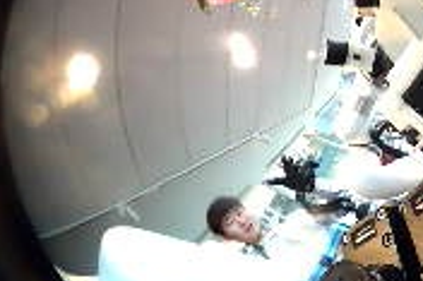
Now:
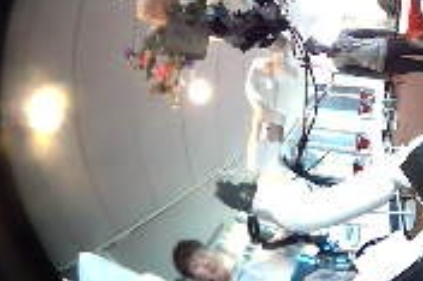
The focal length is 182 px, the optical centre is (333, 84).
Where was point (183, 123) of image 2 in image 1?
[227, 84]
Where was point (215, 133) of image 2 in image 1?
[255, 97]
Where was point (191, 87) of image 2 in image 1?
[235, 50]
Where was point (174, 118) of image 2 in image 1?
[217, 80]
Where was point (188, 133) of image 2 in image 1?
[230, 95]
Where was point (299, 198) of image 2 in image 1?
[367, 159]
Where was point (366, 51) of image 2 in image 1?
moved
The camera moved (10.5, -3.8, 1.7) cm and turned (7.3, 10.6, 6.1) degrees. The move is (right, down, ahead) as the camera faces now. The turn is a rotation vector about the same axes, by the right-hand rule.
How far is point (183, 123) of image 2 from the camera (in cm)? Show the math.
Same point in image 1: (227, 84)
Lens distortion: too large to triangulate
Depth by eye ≈ 170.0 cm
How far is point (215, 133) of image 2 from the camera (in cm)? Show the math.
Same point in image 1: (255, 97)
Lens distortion: too large to triangulate
Depth by eye ≈ 223.0 cm
